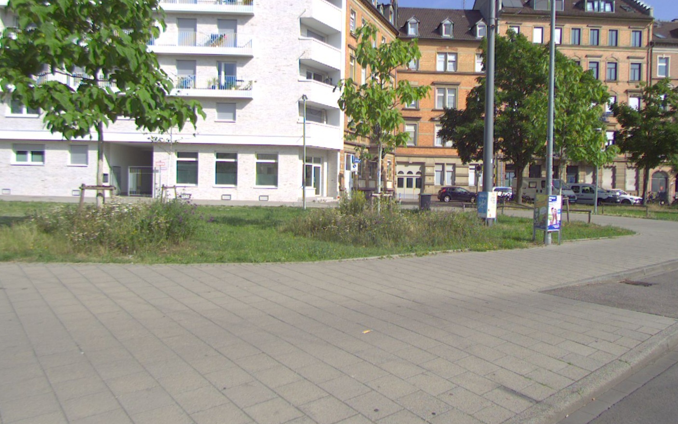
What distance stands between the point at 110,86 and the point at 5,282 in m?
4.07

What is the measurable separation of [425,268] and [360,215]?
4.38 meters

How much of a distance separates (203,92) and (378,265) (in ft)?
88.8

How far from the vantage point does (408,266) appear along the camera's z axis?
26.4 ft

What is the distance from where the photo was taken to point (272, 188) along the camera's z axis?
3333 cm

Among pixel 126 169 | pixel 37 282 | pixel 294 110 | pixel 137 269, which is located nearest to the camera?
pixel 37 282

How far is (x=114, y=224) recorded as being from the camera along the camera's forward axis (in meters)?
8.97

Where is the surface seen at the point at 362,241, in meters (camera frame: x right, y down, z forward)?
(0.52, 0.61, 10.63)

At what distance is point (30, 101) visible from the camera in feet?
28.6

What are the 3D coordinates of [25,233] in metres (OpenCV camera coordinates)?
(-5.73, 0.38, 8.81)

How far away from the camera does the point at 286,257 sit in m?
8.29

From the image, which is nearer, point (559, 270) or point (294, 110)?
point (559, 270)

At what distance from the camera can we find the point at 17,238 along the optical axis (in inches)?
322

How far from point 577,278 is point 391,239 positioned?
3.73m

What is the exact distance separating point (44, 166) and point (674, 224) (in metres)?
36.7

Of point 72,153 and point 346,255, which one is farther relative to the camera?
point 72,153

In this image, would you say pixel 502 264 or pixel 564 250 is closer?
pixel 502 264

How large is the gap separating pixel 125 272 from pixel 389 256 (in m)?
4.43

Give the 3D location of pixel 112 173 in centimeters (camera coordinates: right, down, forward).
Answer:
(-1632, -267, 3468)

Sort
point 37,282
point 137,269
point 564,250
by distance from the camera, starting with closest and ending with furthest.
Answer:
point 37,282, point 137,269, point 564,250

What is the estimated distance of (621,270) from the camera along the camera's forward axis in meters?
8.86

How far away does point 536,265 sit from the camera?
8.89 metres

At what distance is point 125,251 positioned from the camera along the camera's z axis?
27.9 feet
